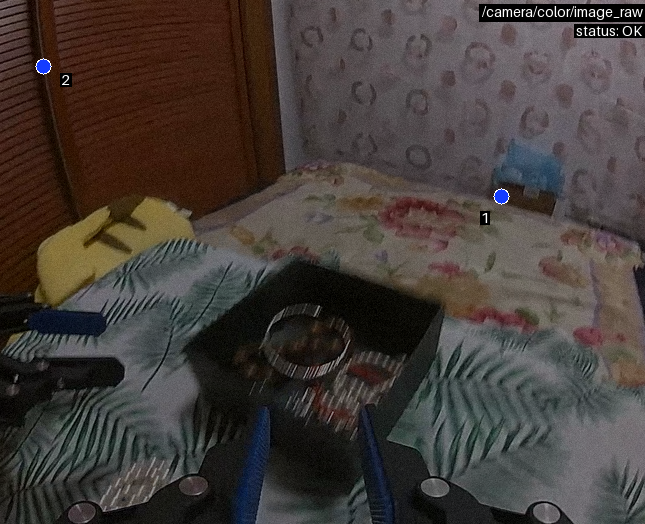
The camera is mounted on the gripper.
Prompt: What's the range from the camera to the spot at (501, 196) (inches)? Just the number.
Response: 65.0

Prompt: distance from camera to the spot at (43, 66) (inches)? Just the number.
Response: 24.3

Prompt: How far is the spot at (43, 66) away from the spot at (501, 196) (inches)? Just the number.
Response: 72.4

